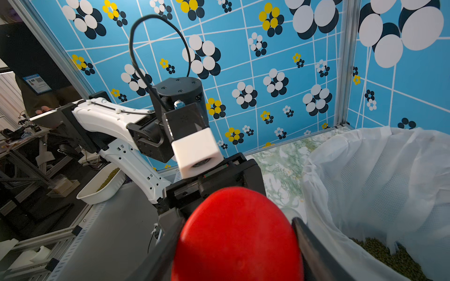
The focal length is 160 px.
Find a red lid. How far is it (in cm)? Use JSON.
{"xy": [238, 240], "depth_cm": 7.3}
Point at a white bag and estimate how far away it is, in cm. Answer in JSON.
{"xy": [377, 173], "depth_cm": 30.7}
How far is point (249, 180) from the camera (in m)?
0.17
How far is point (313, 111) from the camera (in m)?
0.75
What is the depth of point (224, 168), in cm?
18.4
